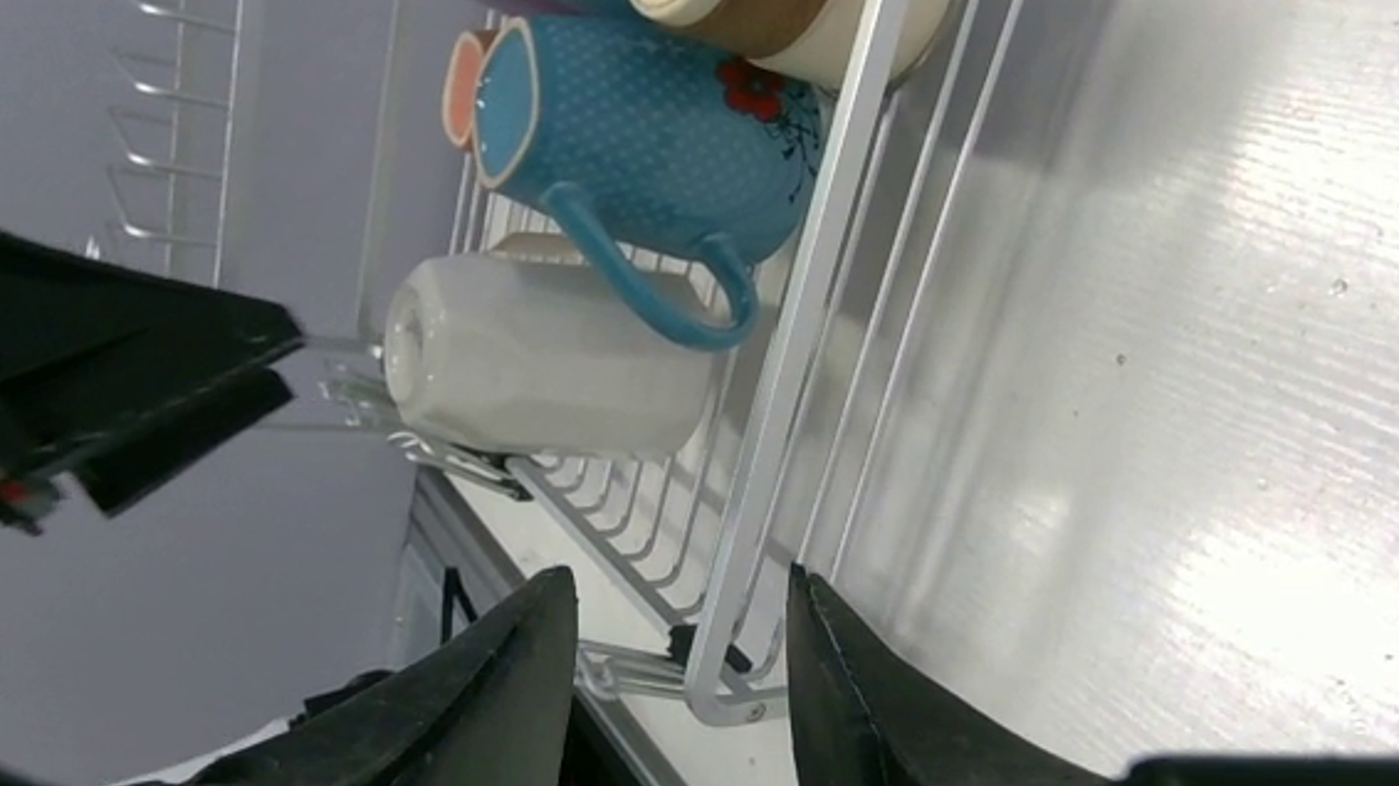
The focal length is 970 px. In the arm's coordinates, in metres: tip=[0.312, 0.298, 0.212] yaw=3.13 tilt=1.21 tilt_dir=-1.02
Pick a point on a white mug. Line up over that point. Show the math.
White mug: pixel (512, 347)
Where the gripper would land: (1289, 555)
Gap right in the picture ~ -0.202 m
Gap up in the picture ~ 0.071 m
Picture right, in the arm's axes = (cos(yaw), sin(yaw)) = (cos(3.13), sin(3.13)) = (-1.000, 0.012)
Picture up, in the arm's axes = (-sin(yaw), cos(yaw)) = (-0.012, -1.000)
Move = gap right * picture right + gap up * picture up = -0.202 * (-1.000, 0.012) + 0.071 * (-0.012, -1.000) = (0.201, -0.073) m
New position = tip + move = (0.312, 0.298) + (0.201, -0.073) = (0.513, 0.225) m
Distance to move = sqrt(0.201**2 + (-0.073)**2) = 0.214 m
Lined up already (within 0.02 m)? 0.214 >= 0.02, so no
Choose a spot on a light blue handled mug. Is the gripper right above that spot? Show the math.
Light blue handled mug: pixel (646, 137)
Where the gripper would land: (1289, 555)
Gap right in the picture ~ -0.140 m
Gap up in the picture ~ 0.131 m
Picture right, in the arm's axes = (cos(yaw), sin(yaw)) = (cos(3.13), sin(3.13)) = (-1.000, 0.012)
Picture up, in the arm's axes = (-sin(yaw), cos(yaw)) = (-0.012, -1.000)
Move = gap right * picture right + gap up * picture up = -0.140 * (-1.000, 0.012) + 0.131 * (-0.012, -1.000) = (0.138, -0.133) m
New position = tip + move = (0.312, 0.298) + (0.138, -0.133) = (0.450, 0.165) m
Distance to move = sqrt(0.138**2 + (-0.133)**2) = 0.192 m
Lined up (within 0.02 m)? 0.192 >= 0.02, so no
